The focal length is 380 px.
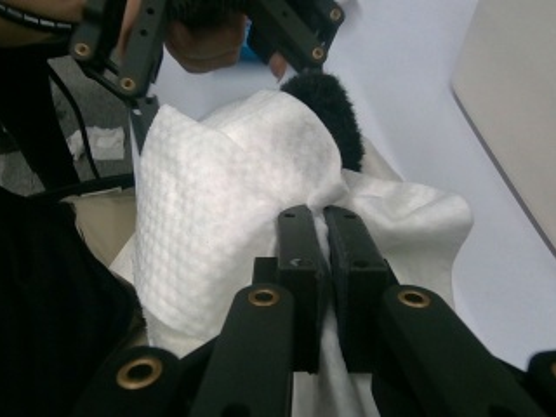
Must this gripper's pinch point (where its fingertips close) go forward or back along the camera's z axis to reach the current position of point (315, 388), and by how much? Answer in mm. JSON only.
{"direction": "back", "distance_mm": 31}

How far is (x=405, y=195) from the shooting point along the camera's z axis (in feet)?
0.460

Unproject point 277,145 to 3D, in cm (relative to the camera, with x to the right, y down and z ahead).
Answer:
(0.0, -2.0, 12.2)

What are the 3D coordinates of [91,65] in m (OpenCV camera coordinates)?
(-0.081, -0.062, 0.162)

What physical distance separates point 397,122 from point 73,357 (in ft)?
1.272

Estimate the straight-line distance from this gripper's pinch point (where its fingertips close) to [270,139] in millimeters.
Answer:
32

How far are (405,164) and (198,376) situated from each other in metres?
0.325

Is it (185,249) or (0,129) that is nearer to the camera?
(185,249)

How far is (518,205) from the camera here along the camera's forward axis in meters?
0.322

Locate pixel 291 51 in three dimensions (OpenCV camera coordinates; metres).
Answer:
(0.007, -0.078, 0.187)

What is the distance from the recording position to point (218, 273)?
0.351ft

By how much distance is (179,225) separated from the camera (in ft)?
0.378

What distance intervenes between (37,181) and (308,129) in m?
1.317

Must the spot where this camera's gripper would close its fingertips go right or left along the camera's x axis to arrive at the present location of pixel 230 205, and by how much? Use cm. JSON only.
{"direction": "left", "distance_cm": 2.3}

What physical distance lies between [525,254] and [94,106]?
4.637 feet

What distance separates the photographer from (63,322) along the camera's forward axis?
1.189ft

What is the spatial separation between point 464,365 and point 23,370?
394mm

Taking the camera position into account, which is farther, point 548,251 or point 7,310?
point 7,310

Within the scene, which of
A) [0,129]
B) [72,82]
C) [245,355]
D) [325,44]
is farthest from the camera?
[72,82]

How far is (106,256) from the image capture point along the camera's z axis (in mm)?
422

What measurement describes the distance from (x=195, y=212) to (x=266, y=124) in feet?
0.122

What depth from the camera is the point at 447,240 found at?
12.1 cm

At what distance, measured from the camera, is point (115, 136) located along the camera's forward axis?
125.2 centimetres

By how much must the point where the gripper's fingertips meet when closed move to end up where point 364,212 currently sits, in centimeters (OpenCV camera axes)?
(1.9, -0.5, 0.9)

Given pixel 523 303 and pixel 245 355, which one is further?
pixel 523 303

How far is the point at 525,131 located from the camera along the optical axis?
0.295 m

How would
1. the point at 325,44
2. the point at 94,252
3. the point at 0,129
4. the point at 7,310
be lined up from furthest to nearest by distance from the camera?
the point at 0,129, the point at 94,252, the point at 7,310, the point at 325,44
